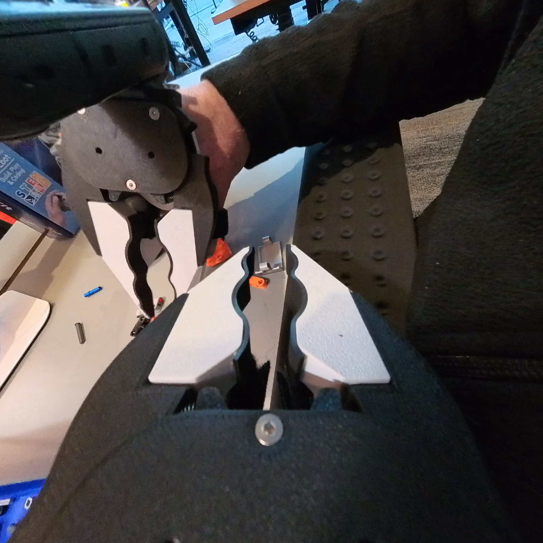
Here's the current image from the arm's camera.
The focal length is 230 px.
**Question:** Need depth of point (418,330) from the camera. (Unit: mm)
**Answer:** around 134 millimeters

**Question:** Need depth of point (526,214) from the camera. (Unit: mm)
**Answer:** around 105 millimeters

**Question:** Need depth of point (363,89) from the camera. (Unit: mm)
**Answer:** around 194 millimeters

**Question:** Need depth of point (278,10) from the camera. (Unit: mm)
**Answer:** around 1203 millimeters

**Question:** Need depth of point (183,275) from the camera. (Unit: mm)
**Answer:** around 168 millimeters

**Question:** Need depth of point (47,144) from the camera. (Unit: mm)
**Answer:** around 354 millimeters

